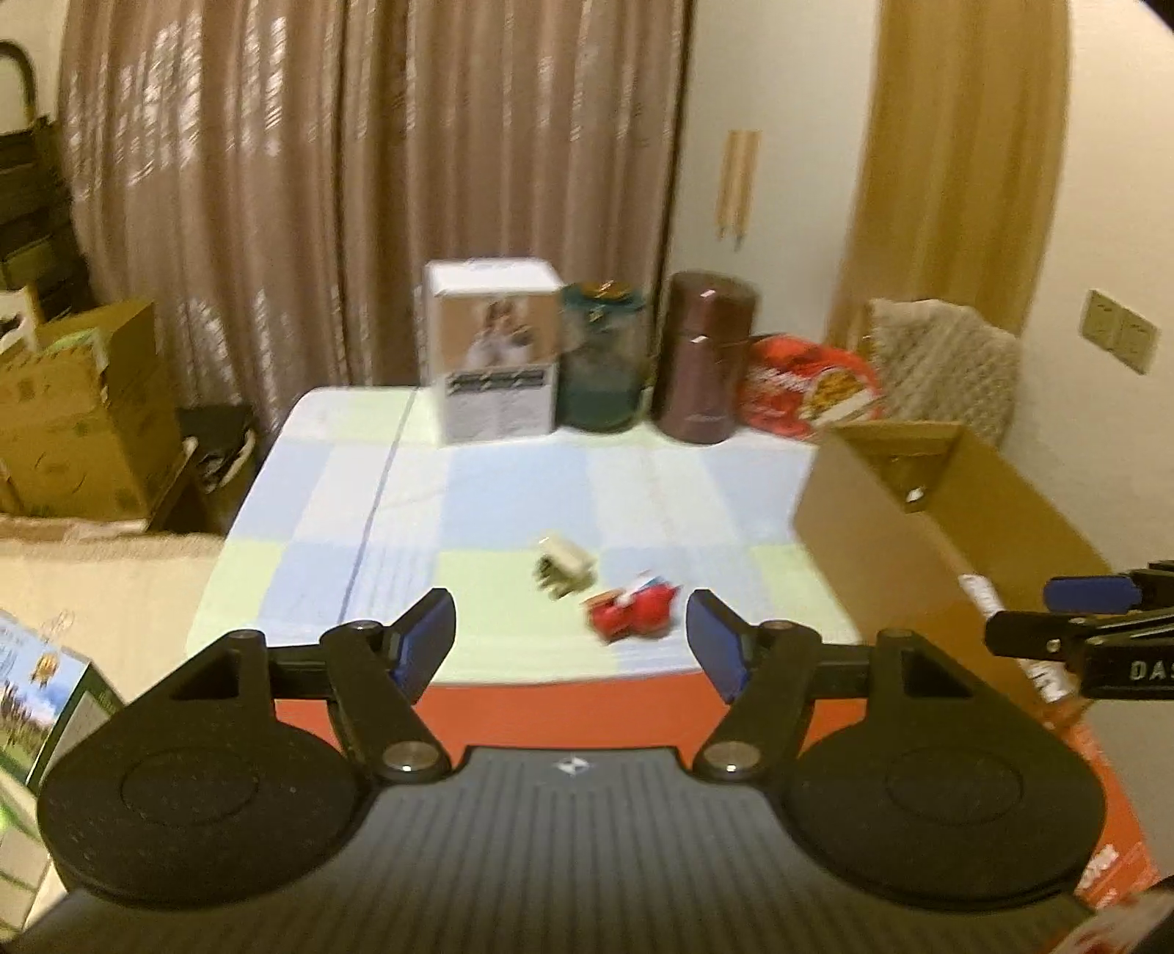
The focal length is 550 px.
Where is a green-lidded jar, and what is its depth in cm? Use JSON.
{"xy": [605, 319], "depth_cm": 58.7}
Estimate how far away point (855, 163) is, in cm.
62.2
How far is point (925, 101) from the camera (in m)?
0.537
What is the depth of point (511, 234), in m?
1.361
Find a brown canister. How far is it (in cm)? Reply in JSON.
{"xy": [711, 310], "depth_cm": 58.0}
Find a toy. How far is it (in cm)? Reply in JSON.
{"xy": [642, 610], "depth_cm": 39.9}
